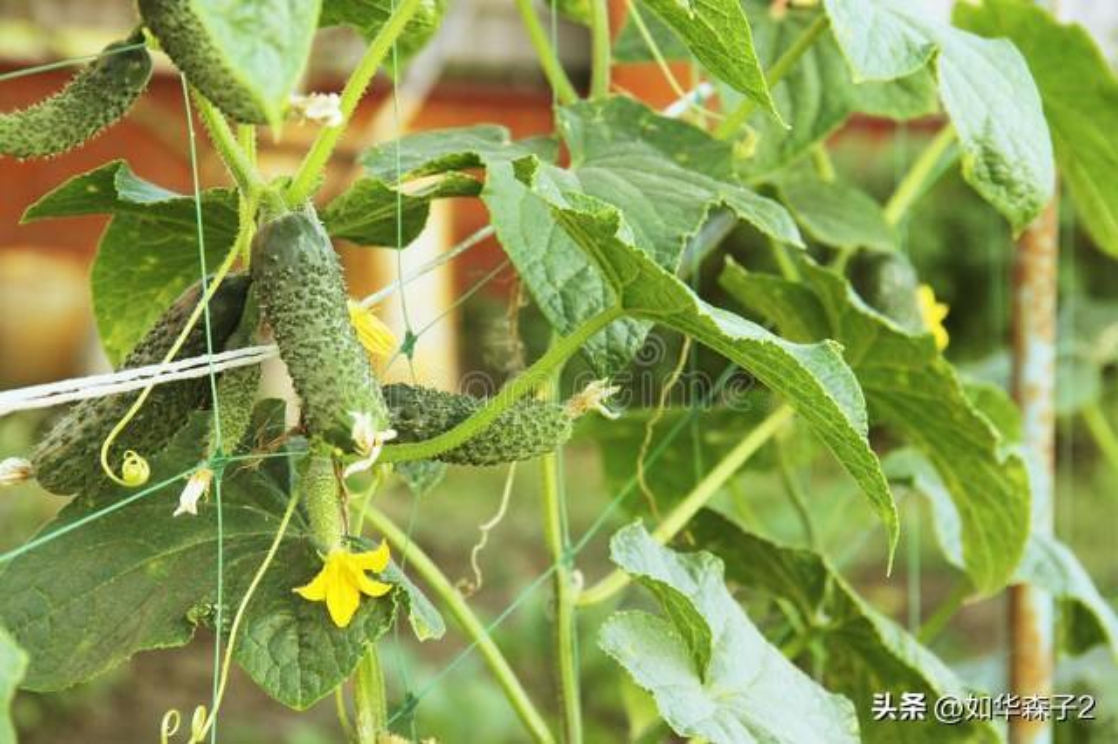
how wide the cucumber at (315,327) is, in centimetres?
Around 3.0 cm across.
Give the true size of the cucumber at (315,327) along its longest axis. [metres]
I'd say 0.097 m.
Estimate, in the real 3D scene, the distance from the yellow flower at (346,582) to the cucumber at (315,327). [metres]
roughly 0.129 m
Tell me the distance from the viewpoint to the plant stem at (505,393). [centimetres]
Close to 103.4 cm.
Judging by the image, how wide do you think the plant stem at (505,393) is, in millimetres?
Looks like 8 mm.
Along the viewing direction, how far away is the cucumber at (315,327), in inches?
Roughly 37.0 in.
